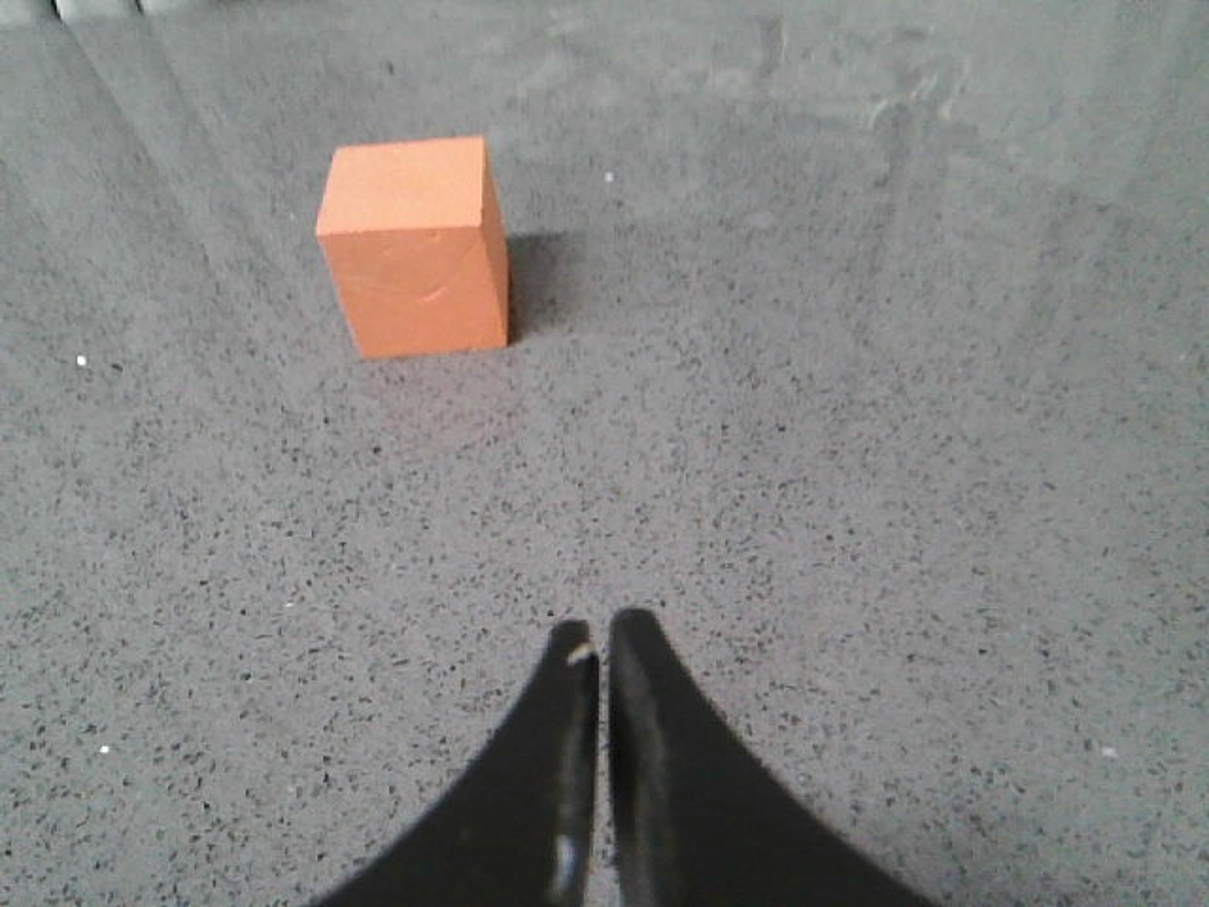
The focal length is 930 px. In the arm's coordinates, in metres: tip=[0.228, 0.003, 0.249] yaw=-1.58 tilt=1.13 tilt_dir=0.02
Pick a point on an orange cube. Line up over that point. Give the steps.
Orange cube: at (408, 227)
Going straight down, the gripper lands: below the image
Error right in the image ≈ -0.077 m
Error up in the image ≈ 0.227 m
Image right, in the arm's axes = (cos(yaw), sin(yaw)) = (cos(-1.58), sin(-1.58)) = (-0.009, -1.000)
Image up, in the arm's axes = (-sin(yaw), cos(yaw)) = (1.000, -0.009)
Move = error right * image right + error up * image up = -0.077 * (-0.009, -1.000) + 0.227 * (1.000, -0.009) = (0.228, 0.075) m
Goal = tip + move = (0.228, 0.003) + (0.228, 0.075) = (0.456, 0.078) m
Length of the move = sqrt(0.228^2 + 0.075^2) = 0.240 m
Already lined up (within 0.02 m)? 0.240 >= 0.02, so no
